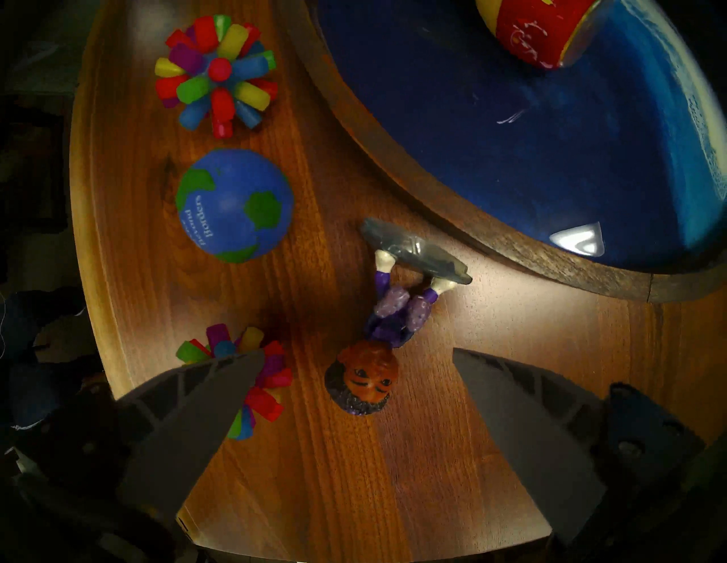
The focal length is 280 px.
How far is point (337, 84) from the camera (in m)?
0.130
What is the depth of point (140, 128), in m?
0.200
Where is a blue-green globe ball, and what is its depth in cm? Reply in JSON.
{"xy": [233, 196], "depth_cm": 13.0}
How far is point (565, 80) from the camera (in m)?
0.139
